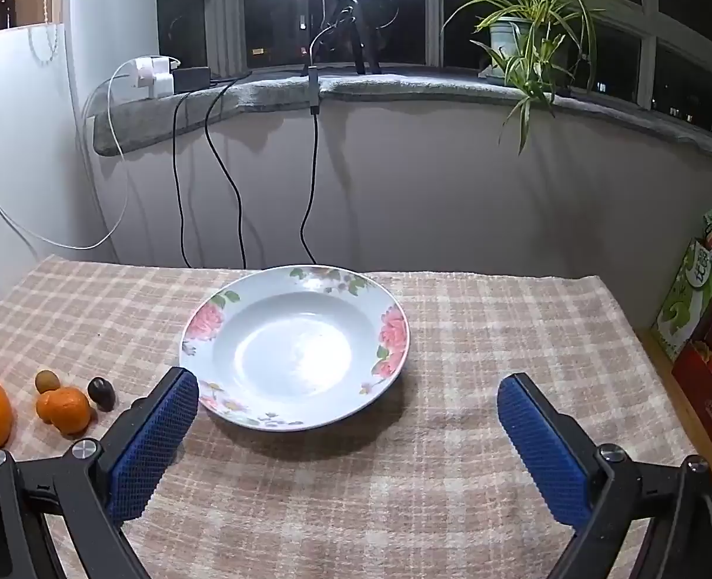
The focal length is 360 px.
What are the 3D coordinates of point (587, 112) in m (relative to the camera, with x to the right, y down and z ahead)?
(0.347, -0.255, 0.409)

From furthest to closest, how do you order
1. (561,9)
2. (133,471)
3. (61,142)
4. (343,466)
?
1. (61,142)
2. (561,9)
3. (343,466)
4. (133,471)

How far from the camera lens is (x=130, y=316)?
33.2 cm

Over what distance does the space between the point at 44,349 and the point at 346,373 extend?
32.7 cm

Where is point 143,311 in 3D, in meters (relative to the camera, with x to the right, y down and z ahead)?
(-0.226, 0.026, 0.339)

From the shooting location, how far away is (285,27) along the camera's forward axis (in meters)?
1.009

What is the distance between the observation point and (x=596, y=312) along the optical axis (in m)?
0.323

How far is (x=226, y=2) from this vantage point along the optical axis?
887 millimetres

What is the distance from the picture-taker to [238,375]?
26.6 centimetres

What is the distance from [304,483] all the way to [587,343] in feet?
0.906

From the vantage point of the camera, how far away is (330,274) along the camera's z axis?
13.26 inches

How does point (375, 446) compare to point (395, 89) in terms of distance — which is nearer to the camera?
point (375, 446)

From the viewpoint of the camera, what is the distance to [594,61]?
366 mm

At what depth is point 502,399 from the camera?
0.351ft

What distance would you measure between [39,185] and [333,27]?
0.541m

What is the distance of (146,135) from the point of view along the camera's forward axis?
478mm

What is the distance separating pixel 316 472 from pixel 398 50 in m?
1.257

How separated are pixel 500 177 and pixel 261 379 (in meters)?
0.432

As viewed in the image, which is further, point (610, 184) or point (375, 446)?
point (610, 184)

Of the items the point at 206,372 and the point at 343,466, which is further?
the point at 206,372

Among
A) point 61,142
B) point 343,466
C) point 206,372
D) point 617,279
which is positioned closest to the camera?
point 343,466

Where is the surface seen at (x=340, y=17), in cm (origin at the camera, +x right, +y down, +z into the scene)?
(-2.1, -40.8, 43.5)

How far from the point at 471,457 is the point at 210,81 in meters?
0.624
